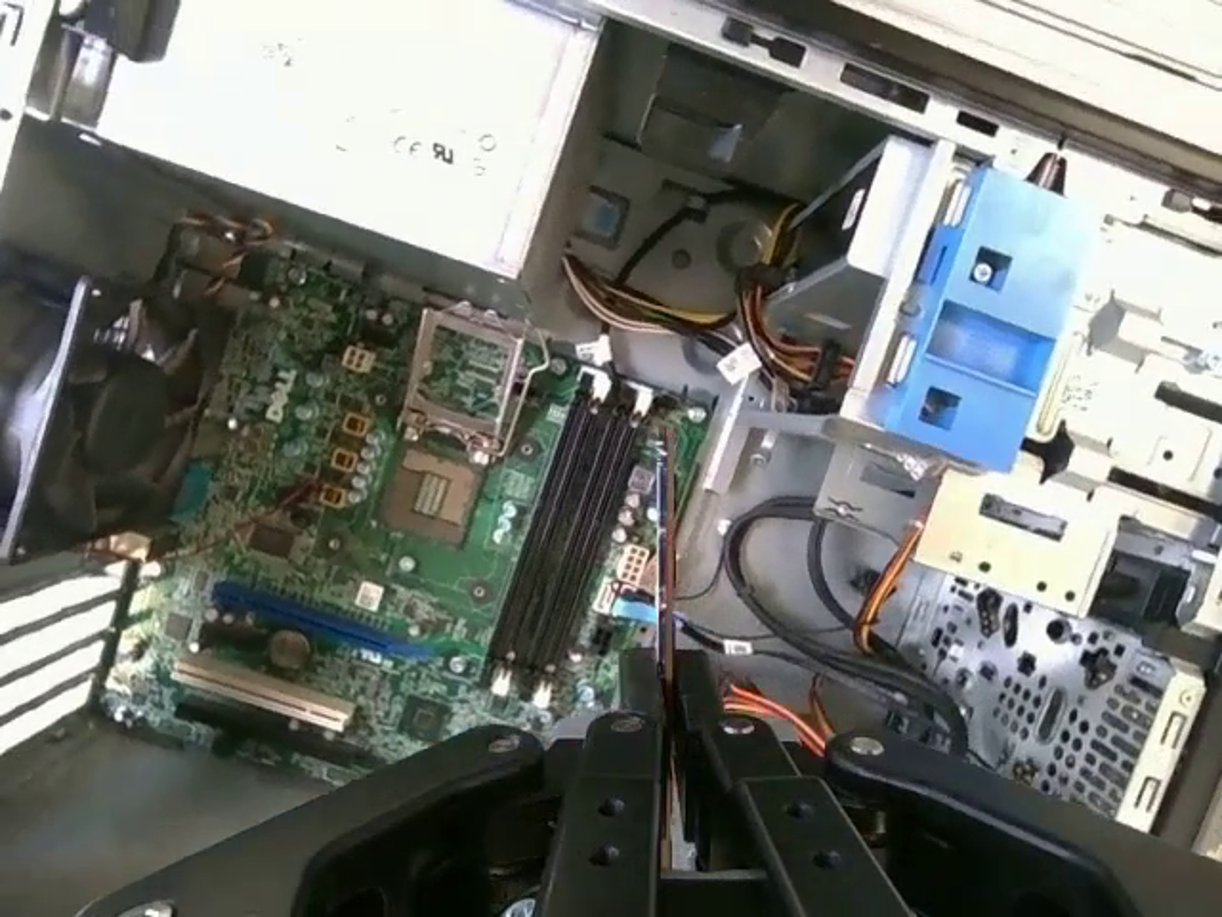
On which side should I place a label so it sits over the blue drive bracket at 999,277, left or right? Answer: right
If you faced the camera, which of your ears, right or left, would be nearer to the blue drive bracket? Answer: left
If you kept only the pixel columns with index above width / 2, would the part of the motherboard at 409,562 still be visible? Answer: no
